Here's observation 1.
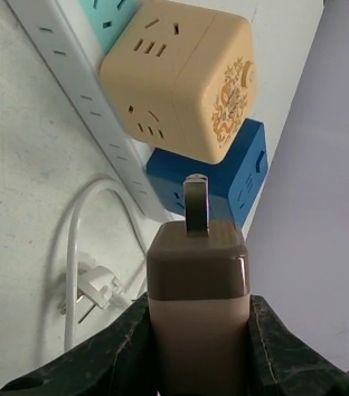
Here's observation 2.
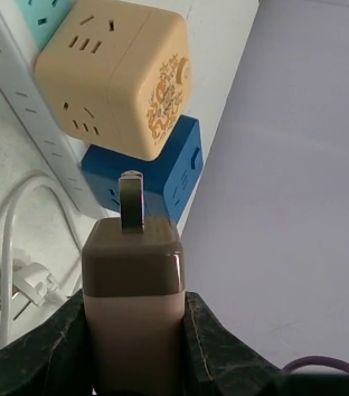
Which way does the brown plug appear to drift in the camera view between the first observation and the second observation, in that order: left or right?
Left.
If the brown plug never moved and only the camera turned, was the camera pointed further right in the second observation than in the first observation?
Yes.
